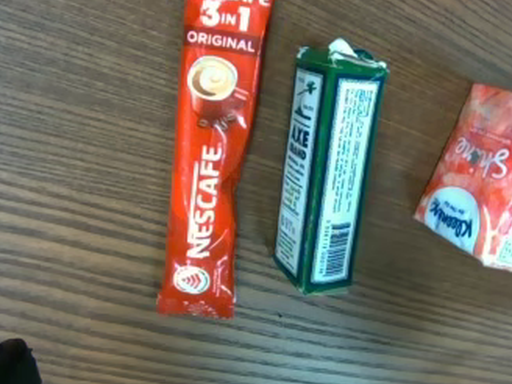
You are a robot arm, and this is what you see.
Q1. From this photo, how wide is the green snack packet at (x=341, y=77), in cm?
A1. 3.3 centimeters

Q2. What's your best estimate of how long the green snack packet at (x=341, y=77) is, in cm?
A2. 10.0 centimeters

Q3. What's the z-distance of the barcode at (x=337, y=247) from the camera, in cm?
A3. 20.9 centimeters

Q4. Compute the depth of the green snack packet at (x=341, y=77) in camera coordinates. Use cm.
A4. 18.3 centimeters

